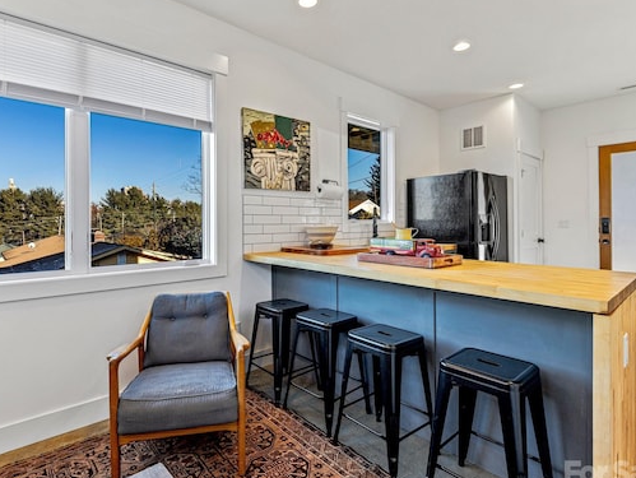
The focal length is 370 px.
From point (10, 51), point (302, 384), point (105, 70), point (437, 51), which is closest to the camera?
point (10, 51)

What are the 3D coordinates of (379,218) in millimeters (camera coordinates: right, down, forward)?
(706, -247, 4419)

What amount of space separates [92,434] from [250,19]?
3071 mm

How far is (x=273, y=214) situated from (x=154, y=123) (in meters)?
1.20

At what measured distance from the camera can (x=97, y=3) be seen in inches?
84.6

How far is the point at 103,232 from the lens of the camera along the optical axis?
231 centimetres

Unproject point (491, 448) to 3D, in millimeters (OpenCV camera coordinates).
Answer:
(845, 1030, 1920)

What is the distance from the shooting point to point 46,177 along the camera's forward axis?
81.8 inches

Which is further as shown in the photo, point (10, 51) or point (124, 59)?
point (124, 59)

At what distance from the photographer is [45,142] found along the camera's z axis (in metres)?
2.07

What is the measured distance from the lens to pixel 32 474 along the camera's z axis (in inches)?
68.8

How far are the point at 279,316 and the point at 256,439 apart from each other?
77 cm

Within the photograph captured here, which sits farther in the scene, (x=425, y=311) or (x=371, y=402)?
(x=371, y=402)

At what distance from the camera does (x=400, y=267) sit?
2.13 meters

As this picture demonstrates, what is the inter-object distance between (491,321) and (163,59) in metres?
2.61

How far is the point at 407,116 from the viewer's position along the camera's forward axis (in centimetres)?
468

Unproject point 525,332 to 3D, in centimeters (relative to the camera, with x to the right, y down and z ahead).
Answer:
(93, 42, 176)

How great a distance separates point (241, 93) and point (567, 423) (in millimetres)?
2887

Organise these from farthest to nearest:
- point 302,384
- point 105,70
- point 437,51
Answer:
point 437,51 > point 302,384 > point 105,70

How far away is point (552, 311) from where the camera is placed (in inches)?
66.0

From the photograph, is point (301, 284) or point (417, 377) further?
point (301, 284)

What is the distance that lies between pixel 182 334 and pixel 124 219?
0.91 meters

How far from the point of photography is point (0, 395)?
189 cm
